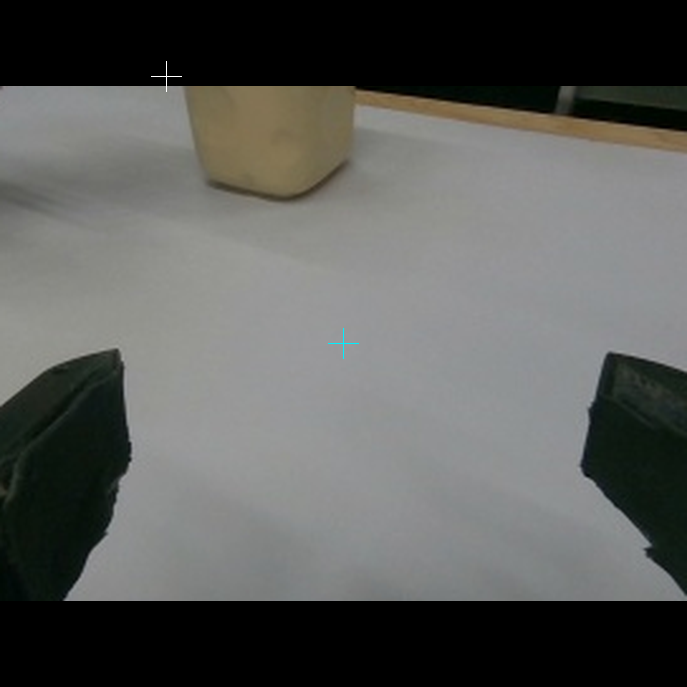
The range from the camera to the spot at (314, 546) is 16 cm.
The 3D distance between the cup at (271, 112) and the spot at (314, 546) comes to 22 cm.
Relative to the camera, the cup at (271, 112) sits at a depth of 29 cm.
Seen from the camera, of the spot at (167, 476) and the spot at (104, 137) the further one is the spot at (104, 137).
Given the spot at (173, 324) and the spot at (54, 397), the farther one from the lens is the spot at (173, 324).
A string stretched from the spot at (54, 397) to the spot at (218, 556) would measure 11 cm.
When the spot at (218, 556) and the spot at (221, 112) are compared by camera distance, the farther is the spot at (221, 112).
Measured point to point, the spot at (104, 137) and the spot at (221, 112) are 17 cm apart.
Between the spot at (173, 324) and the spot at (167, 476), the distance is 8 cm.
